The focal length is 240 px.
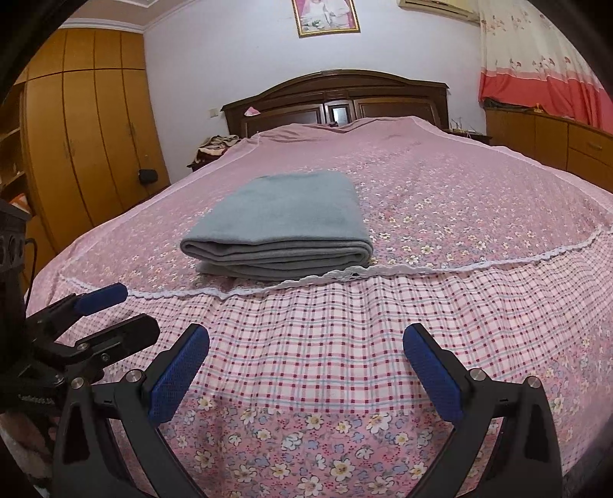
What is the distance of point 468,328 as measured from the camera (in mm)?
129

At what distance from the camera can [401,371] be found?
12.3 cm

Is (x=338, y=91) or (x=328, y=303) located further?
(x=338, y=91)

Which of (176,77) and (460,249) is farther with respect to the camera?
(176,77)

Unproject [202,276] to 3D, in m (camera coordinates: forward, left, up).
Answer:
(0.238, 0.113, -0.018)

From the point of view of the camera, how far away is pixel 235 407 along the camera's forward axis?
0.412 feet

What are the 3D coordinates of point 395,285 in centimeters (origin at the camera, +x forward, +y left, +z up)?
(18.0, -7.3, -2.1)

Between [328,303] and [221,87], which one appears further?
[221,87]

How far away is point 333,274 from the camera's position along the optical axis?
0.647 ft

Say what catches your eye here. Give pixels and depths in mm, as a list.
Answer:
- pants (283,218): 224 mm
- bed (459,214): 246 mm

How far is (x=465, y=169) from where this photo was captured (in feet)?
1.245

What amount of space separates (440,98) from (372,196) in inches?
103.52

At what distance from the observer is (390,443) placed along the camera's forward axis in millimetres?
93

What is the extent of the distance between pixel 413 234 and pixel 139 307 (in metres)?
0.305

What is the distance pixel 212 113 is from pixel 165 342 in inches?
117.48

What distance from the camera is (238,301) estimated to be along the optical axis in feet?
0.660

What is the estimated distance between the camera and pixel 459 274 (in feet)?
0.562

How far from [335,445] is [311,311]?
0.102 m
